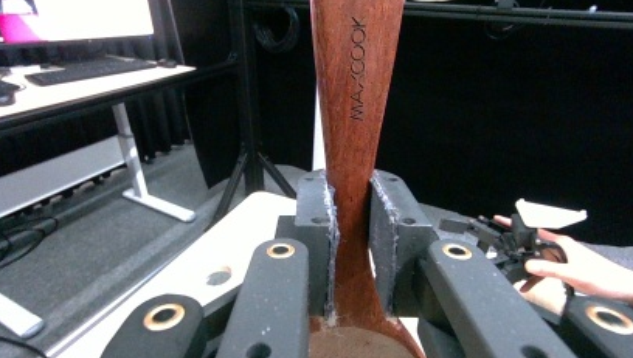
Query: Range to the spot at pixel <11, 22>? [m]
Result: 1.28 m
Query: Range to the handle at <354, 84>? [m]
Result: 0.08 m
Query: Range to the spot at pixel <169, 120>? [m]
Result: 2.53 m
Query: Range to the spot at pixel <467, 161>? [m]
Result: 1.15 m
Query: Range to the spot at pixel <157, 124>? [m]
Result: 2.46 m
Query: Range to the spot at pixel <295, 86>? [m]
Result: 1.34 m
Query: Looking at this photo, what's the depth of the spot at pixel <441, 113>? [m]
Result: 1.13 m
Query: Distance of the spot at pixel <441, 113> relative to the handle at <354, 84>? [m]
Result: 1.14 m
